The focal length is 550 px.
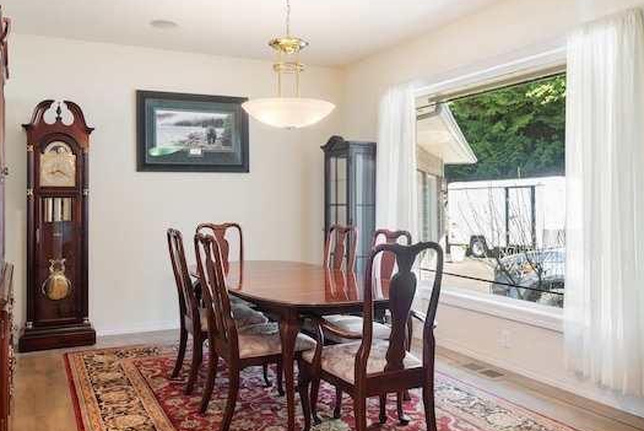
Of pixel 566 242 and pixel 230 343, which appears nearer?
pixel 230 343

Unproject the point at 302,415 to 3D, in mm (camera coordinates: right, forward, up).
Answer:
(-109, 3031, -1093)

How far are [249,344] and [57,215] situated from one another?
8.02 feet

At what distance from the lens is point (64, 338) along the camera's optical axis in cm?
433

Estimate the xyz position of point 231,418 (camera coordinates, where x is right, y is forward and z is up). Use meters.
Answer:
(-0.45, 2.71, -0.99)

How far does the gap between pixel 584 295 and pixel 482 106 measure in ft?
5.86

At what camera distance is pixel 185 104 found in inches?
202

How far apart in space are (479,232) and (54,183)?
345 centimetres

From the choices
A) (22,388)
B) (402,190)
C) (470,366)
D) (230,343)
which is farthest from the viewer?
(402,190)

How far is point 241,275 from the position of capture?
3513 mm

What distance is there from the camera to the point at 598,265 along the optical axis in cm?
318

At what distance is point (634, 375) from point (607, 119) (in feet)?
4.57

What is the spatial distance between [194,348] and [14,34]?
312 cm

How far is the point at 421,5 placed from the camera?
3962 mm

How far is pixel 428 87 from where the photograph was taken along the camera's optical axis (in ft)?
15.4

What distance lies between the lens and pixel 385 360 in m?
2.46

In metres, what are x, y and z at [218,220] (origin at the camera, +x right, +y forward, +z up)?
(-1.00, 5.31, -0.05)

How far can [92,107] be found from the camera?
188 inches

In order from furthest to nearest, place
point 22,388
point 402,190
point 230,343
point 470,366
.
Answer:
point 402,190 > point 470,366 > point 22,388 > point 230,343

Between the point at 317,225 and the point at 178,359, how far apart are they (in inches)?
99.4

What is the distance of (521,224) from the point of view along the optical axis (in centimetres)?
413

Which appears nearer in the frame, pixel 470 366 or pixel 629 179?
pixel 629 179
